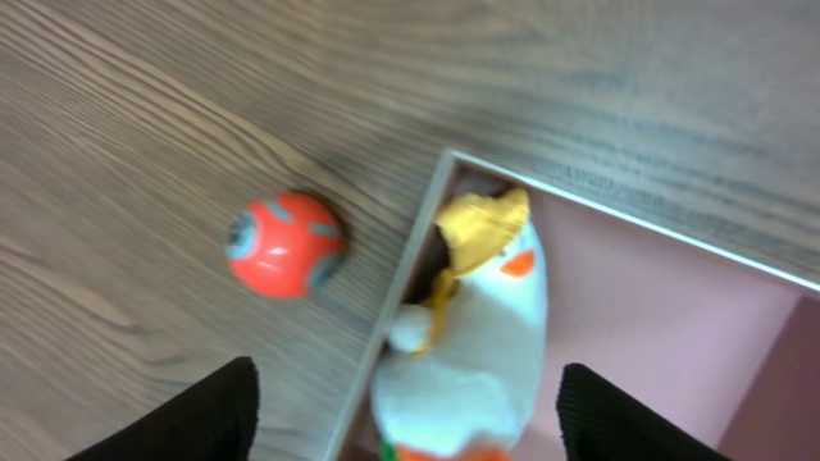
if the hand moves 5.4 centimeters straight ahead, does it still fall short of the red ball
Write 1 for yes and 0 for no.
Answer:
1
How much more must the gripper move forward for its fingers to be level with the box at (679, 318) in centimetres? Leave out the unit.
Answer:
11.0
Check the distance from my fingertips to the plush duck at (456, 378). Use centimetres. Leave out the unit.
Answer:
9.0
In which direction and by how much should the end effector translate sideways to align with the box in centimetres? Leave out the unit. Positive means right.
Answer:
14.6
